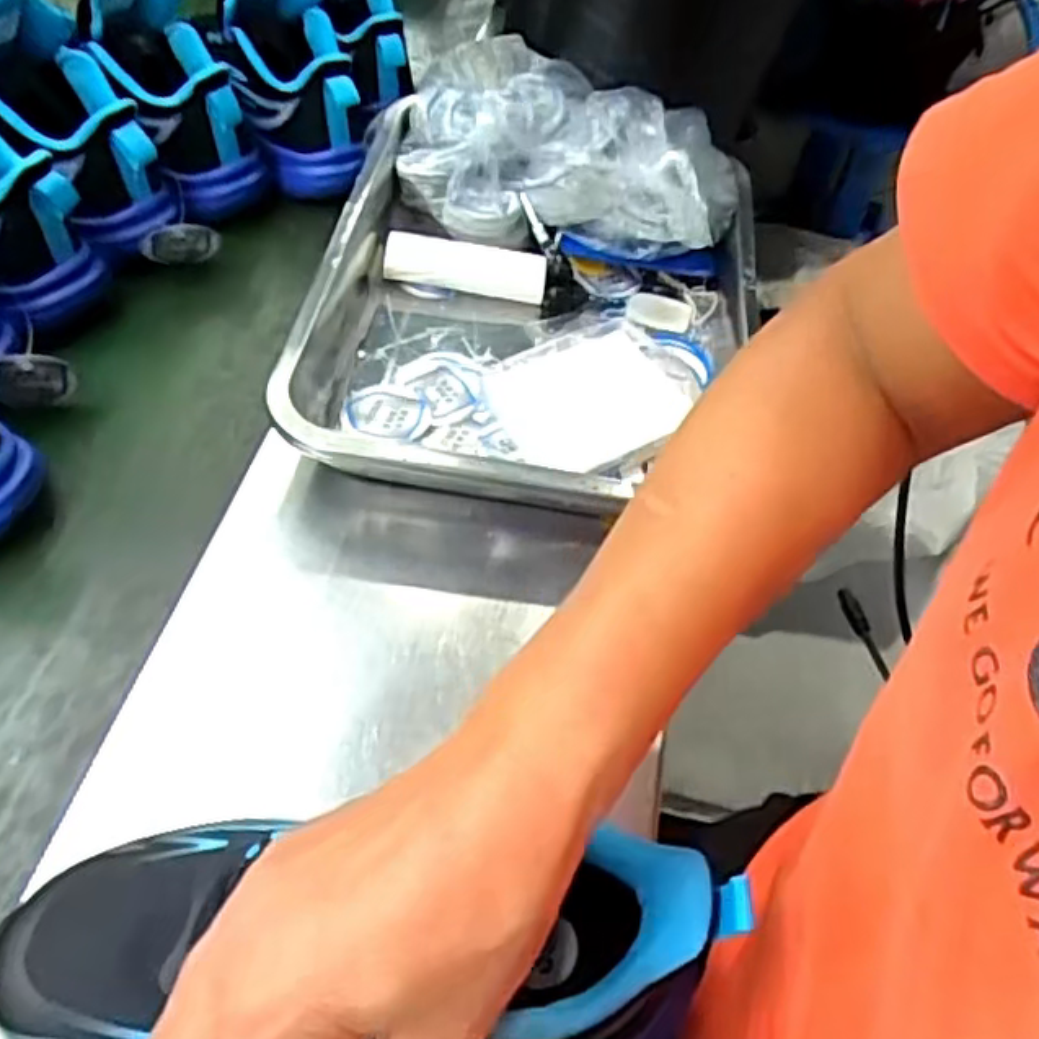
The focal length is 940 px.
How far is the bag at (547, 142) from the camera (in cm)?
63.6
